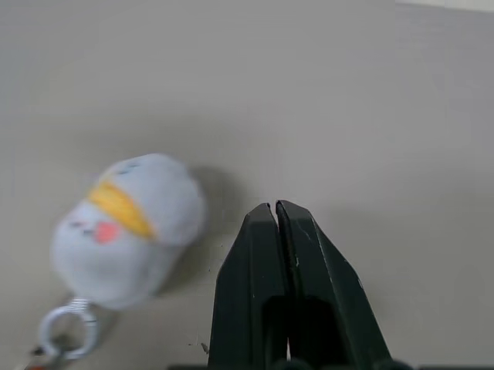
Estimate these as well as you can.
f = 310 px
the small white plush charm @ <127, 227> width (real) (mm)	49
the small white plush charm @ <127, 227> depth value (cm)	12.4
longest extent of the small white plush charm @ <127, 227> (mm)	71
